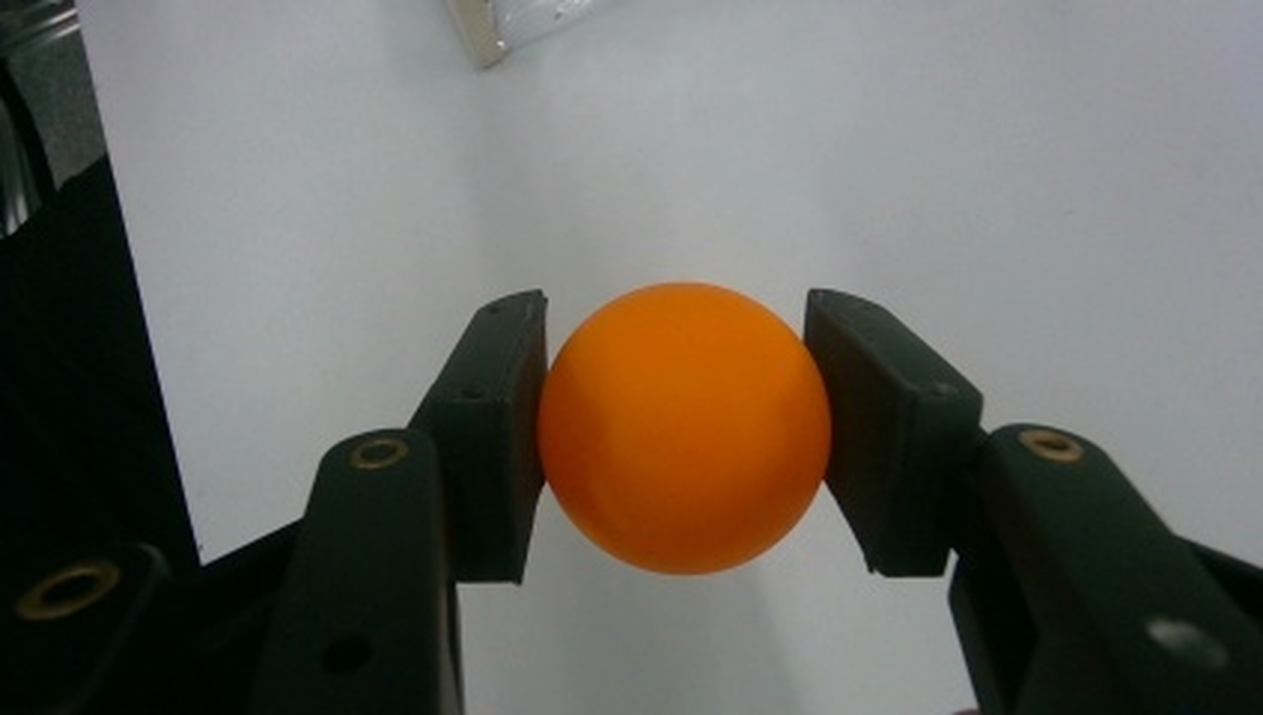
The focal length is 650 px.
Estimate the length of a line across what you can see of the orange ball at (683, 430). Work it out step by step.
Real size ~ 4.3 cm
Opposite edges: (683, 284), (683, 573)
Apparent size = 573 - 284 = 289 px
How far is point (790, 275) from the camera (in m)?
0.219
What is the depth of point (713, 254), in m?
0.224
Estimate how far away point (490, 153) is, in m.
0.242
